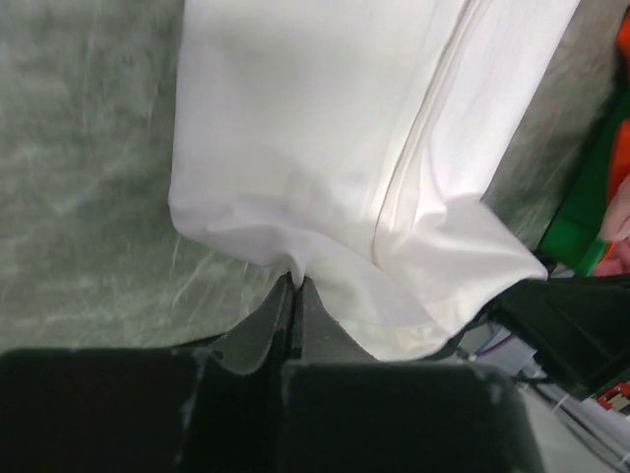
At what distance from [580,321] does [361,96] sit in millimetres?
195

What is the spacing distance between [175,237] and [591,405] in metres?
0.718

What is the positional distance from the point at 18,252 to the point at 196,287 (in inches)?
3.24

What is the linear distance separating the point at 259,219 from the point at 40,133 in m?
0.095

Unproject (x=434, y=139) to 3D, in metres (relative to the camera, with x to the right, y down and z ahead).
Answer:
(0.079, -0.065, 0.250)

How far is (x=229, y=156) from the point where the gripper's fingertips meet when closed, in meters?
0.073

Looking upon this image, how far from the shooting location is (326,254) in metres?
0.175

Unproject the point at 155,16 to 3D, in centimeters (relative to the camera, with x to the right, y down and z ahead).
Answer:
(-5.8, -8.1, 13.9)

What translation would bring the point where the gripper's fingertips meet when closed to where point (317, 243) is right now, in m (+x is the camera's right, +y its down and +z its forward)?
(0.008, -0.015, 0.032)

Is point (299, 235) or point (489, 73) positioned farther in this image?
point (489, 73)

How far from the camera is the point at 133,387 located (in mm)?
32

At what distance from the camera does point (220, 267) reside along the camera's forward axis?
214mm

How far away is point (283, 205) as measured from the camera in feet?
0.676

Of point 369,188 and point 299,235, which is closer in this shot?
point 299,235

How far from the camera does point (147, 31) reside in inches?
5.52

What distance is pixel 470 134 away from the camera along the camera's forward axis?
0.883 ft

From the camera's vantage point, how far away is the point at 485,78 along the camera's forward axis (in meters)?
0.250

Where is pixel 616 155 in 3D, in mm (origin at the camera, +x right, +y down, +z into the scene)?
(279, -77, 351)

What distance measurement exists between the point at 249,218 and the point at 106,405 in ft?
0.531

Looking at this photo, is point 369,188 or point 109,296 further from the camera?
point 369,188

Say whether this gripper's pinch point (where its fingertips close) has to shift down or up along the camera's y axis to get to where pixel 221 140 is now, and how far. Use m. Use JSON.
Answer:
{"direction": "up", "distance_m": 0.063}

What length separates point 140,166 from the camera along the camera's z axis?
0.534 ft

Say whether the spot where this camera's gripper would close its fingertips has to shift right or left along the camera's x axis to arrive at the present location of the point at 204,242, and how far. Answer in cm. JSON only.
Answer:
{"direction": "left", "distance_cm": 4.8}

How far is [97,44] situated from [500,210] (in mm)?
339

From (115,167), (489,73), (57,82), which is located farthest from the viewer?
(489,73)

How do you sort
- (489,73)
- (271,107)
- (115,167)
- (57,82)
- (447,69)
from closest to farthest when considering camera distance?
(57,82) < (115,167) < (271,107) < (447,69) < (489,73)

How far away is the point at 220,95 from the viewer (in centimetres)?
16.6
